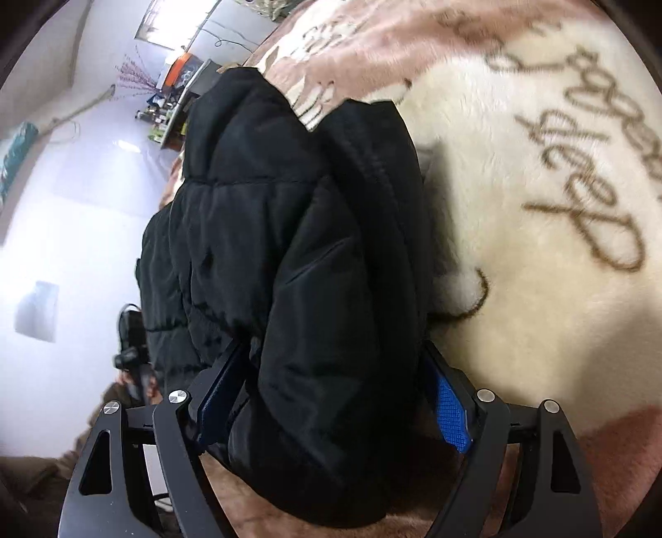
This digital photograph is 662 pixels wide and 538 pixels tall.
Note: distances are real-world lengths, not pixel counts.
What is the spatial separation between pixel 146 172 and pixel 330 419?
226.5 cm

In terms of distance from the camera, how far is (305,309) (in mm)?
79

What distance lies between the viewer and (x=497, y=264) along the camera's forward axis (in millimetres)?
93

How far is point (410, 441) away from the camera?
10.4 centimetres

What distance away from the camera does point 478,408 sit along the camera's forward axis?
0.063 metres

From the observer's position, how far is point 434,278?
0.375 ft

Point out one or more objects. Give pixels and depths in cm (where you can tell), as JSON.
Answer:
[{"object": "cluttered shelf", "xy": [177, 104]}, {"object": "blanket", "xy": [538, 289], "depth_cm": 7.8}]

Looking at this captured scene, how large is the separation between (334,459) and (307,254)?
0.247 feet

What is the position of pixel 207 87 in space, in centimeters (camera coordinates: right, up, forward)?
(-85.1, 134.4, 126.4)

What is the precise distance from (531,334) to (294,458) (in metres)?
0.109

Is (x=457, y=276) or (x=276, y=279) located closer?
(x=276, y=279)

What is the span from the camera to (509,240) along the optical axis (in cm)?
9.0

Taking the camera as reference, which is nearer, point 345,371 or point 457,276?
point 345,371

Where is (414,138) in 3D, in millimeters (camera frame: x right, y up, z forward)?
(53, 86, 134)

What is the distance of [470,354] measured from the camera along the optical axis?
95mm

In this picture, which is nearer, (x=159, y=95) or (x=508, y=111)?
(x=508, y=111)

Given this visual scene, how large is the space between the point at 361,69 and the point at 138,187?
206.6 centimetres

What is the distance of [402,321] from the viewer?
0.292 feet
